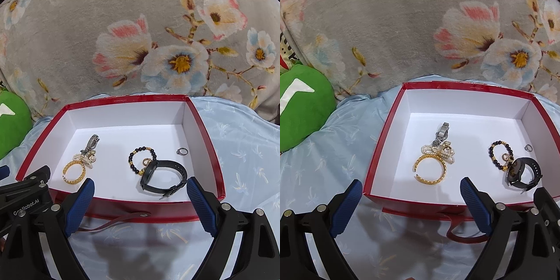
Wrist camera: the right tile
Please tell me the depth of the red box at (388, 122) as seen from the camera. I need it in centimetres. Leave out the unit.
20.9
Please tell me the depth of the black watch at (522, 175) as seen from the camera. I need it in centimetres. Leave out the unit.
18.1
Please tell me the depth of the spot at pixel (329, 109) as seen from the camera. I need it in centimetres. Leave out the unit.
40.2
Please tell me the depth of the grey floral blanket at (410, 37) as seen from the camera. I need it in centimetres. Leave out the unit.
27.4
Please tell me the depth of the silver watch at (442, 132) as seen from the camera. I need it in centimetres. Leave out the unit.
28.3
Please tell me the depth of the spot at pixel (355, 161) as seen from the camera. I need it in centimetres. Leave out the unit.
27.0
